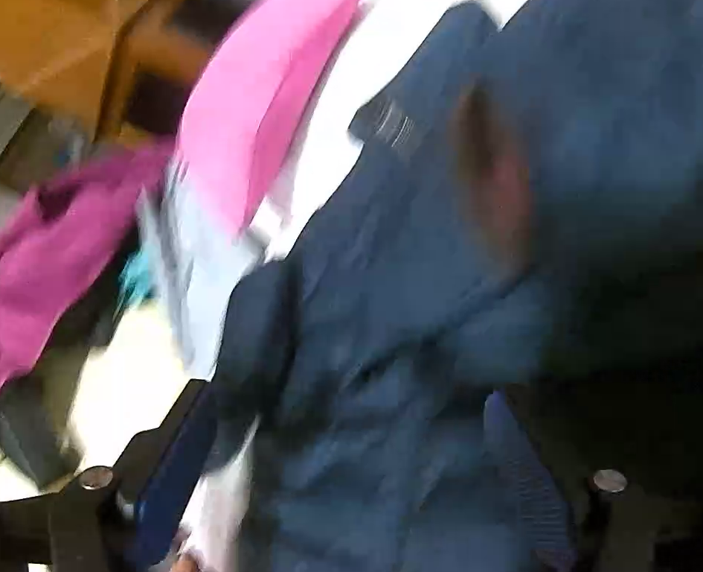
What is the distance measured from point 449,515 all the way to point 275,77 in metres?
0.50

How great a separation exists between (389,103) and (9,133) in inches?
193.16

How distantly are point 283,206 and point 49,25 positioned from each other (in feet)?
2.48

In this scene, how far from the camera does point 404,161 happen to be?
33.3 centimetres

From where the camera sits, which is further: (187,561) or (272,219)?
(272,219)

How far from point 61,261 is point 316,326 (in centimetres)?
61.0

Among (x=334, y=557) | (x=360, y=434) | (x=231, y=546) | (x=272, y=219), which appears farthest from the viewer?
(x=272, y=219)

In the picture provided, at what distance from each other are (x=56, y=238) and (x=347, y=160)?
0.60 m

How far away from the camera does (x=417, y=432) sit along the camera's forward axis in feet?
0.74

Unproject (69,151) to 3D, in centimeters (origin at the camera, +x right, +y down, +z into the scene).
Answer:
(-286.9, -133.0, 386.6)

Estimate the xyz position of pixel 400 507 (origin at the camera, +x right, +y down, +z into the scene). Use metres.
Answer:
(0.025, 0.111, 0.209)

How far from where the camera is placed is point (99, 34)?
0.78m

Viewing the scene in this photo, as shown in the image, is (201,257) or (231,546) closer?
(231,546)

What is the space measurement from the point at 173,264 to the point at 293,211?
283mm

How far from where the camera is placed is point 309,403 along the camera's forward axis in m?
0.34

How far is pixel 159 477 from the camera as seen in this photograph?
7.7cm

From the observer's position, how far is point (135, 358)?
78.4cm

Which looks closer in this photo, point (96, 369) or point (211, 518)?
point (211, 518)

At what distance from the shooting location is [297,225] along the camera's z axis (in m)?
0.64

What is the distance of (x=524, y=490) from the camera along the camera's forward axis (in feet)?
0.28

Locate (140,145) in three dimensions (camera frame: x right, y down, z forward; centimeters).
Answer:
(-56.5, -37.1, 109.4)

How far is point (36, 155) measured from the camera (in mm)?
3684

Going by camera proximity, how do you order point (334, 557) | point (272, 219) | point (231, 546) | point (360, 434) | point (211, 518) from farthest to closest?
1. point (272, 219)
2. point (211, 518)
3. point (231, 546)
4. point (360, 434)
5. point (334, 557)
